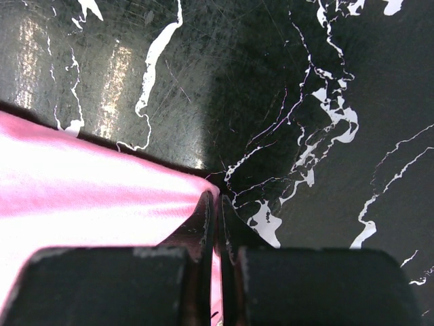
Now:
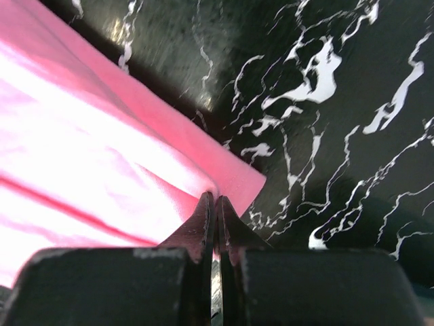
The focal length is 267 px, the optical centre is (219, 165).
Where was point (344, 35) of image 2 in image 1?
[281, 198]
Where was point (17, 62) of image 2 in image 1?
out of view
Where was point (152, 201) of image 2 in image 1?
out of view
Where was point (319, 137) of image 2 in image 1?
hidden
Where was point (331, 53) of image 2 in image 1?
[270, 214]
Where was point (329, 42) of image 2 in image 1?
[266, 204]
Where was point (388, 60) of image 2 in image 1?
[334, 219]
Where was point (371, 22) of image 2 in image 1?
[309, 185]
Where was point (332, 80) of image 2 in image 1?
[275, 238]
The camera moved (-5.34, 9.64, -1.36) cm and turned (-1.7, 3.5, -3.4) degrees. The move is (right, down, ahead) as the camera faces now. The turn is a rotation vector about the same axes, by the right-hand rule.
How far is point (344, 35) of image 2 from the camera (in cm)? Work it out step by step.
In image 1: (281, 198)
Lens distortion: small
Corrected for the turn = (281, 198) rotated by (1.7, -3.5, 3.4) degrees = (262, 193)
Disparity in y = 193 - 35 = 158 px
Pixels from centre = 193 - 165 = 28 px
Depth = (focal length * move down - pixels from centre * move ahead) / disparity = (267 * 9.64 - 28 * (-1.36)) / 158 = (2573.88 - (-38.08)) / 158 = 2611.96 / 158 = 16.5 cm
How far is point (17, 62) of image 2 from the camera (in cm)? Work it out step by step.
In image 1: out of view, so can't triangulate
Depth ~ 14.7 cm
